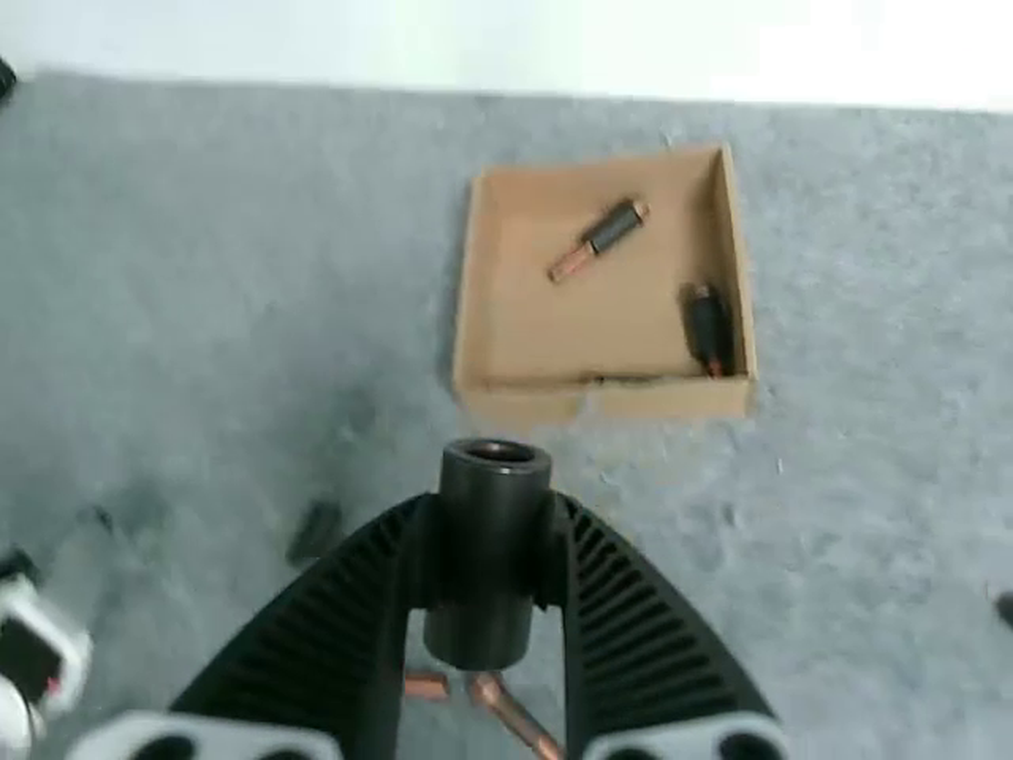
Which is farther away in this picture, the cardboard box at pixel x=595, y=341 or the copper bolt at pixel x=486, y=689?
the cardboard box
